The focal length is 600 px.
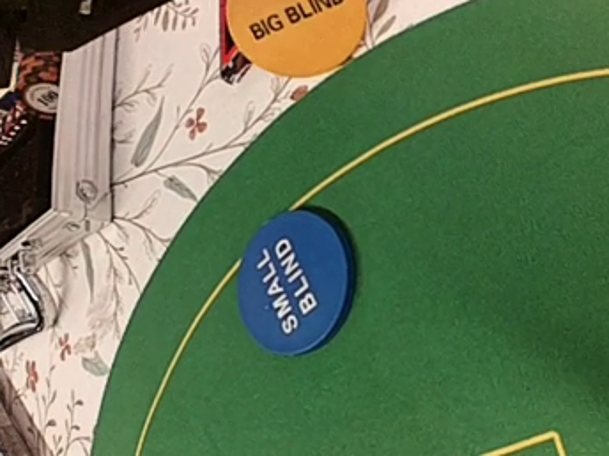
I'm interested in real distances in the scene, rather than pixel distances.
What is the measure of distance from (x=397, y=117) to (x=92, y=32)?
0.102m

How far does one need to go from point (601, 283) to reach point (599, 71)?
59 millimetres

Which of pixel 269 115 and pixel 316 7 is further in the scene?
pixel 269 115

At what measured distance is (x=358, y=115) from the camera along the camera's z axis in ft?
0.649

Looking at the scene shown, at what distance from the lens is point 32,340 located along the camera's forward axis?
1.075ft

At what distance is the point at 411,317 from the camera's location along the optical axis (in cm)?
17.1

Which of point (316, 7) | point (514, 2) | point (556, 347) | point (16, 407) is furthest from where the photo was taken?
point (16, 407)

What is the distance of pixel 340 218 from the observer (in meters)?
0.194

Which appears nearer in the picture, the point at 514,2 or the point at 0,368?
the point at 514,2

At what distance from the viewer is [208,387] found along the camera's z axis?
22.0cm

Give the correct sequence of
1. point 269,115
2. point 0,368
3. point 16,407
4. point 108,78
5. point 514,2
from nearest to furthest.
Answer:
1. point 514,2
2. point 269,115
3. point 108,78
4. point 16,407
5. point 0,368

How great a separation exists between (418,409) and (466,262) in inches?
1.73

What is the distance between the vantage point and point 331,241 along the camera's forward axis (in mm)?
191

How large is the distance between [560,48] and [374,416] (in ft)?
0.397

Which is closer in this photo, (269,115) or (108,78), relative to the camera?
(269,115)

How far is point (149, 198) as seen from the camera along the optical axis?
10.58 inches

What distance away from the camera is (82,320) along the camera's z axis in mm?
291

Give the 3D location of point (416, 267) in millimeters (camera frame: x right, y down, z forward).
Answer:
(33, 11, 173)

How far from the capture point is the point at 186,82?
0.877 ft

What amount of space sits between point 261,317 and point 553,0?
0.139 m

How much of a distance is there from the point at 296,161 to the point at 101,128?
0.438ft

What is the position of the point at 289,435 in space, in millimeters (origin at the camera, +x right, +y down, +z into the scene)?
(-6, 68, 192)

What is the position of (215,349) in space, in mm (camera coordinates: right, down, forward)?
(-34, 45, 221)
